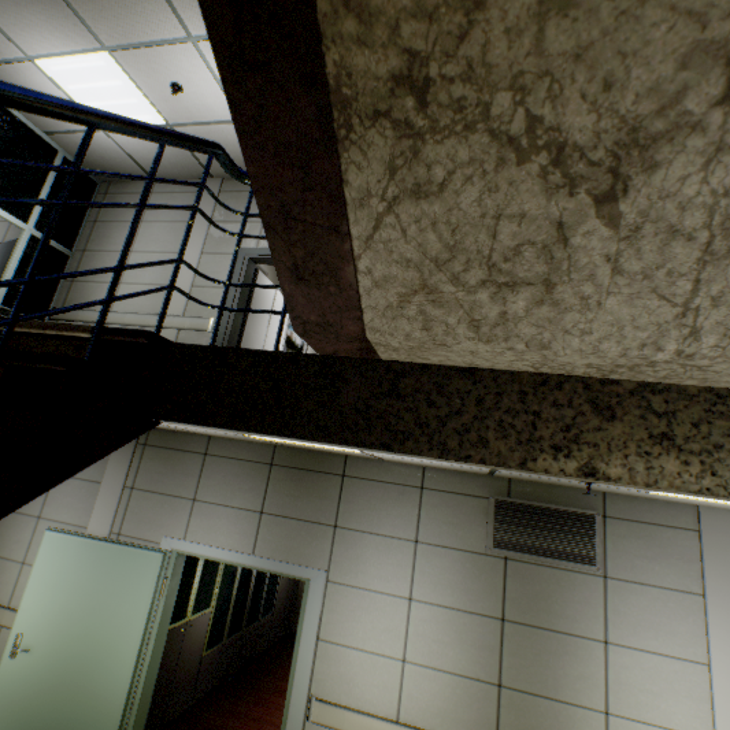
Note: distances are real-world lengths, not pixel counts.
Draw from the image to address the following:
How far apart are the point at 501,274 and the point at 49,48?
5.73 metres

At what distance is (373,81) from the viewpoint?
0.81 metres

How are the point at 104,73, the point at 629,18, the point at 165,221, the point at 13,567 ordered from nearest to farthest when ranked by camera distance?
1. the point at 629,18
2. the point at 104,73
3. the point at 13,567
4. the point at 165,221

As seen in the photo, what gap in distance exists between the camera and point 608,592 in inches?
151

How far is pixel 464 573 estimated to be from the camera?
412 centimetres

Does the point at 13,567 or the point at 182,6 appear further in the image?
the point at 13,567

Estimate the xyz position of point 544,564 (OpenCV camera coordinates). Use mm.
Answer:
(1593, 1755, 3996)

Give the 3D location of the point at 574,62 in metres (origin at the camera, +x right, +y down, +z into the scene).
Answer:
(0.36, -0.52, 0.71)

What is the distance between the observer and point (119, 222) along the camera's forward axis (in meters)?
6.30

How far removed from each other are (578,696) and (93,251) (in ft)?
24.7

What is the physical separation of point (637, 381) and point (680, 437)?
7.2 inches

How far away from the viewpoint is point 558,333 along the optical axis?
43.5 inches

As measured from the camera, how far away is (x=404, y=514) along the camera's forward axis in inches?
172

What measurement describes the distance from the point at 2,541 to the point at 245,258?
439 cm

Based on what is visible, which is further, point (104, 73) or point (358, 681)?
point (104, 73)

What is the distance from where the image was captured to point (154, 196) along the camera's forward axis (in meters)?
6.29

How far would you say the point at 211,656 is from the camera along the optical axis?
614 centimetres

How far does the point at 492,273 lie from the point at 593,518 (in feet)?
12.3

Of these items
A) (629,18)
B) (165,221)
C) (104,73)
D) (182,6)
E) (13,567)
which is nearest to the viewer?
(629,18)

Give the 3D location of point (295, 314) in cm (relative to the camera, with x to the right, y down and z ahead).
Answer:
(-20, -15, 128)

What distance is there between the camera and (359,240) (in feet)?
3.46

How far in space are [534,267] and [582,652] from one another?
160 inches

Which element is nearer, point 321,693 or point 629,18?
point 629,18
